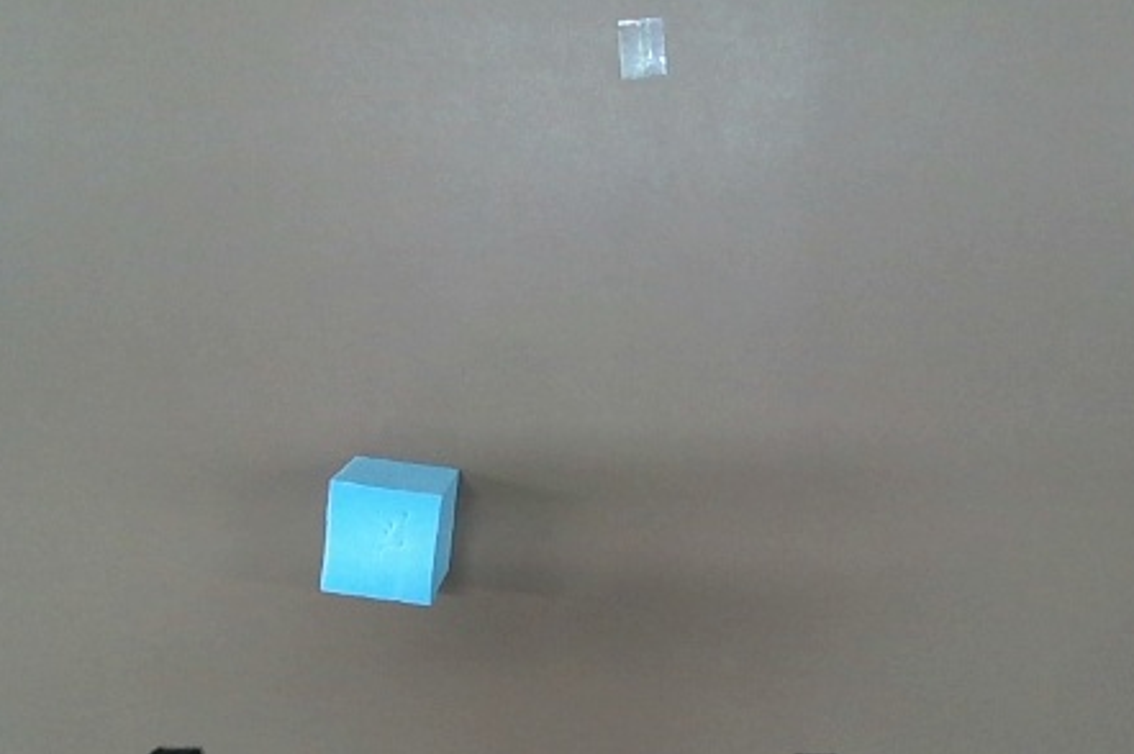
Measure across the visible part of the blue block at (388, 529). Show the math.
Physical size ≈ 6.3 cm
Edge pixels: (328, 523), (450, 537)
Size in the image = √((450 - 328)² + (537 - 523)²) = 123 px
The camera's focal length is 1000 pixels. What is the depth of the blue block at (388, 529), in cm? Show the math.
Distance from the camera = focal length × physical size / size in the image = 1000 × 6.3 / 123 = 51.2 cm
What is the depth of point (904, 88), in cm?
51.9
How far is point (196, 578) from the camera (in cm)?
58.1
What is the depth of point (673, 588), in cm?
56.9
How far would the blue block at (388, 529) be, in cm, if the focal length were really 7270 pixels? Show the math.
Distance from the camera = focal length × physical size / size in the image = 7270 × 6.3 / 123 = 372.4 cm
